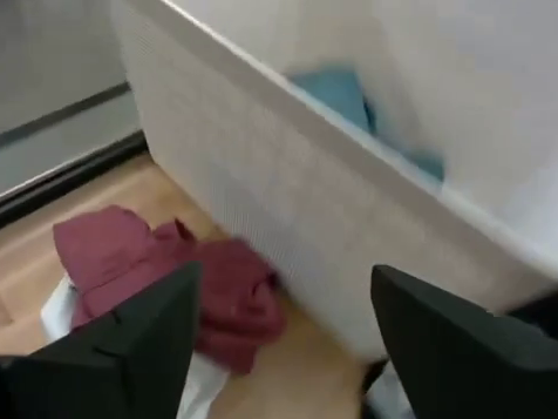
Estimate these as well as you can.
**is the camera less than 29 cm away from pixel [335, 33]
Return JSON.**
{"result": false}

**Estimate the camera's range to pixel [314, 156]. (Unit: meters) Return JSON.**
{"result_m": 0.213}

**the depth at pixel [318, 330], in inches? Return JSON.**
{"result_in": 12.6}

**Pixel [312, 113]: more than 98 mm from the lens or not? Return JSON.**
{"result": true}

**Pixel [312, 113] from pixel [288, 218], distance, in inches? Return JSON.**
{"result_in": 4.0}

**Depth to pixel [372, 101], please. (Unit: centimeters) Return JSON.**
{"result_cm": 51.2}

